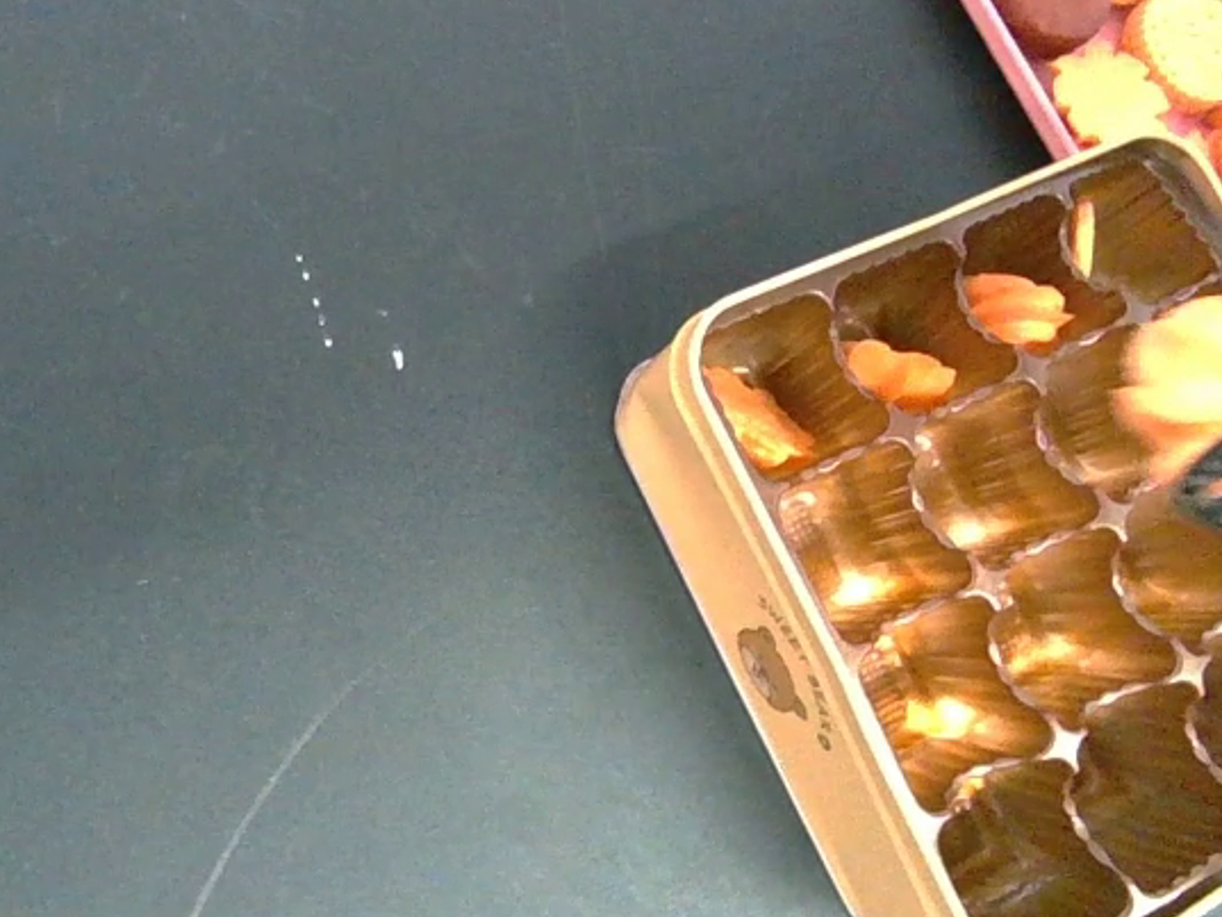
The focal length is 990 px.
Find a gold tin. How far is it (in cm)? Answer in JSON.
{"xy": [1075, 711], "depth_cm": 25.1}
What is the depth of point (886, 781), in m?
0.225
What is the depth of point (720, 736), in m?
0.277
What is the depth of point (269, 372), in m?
0.278
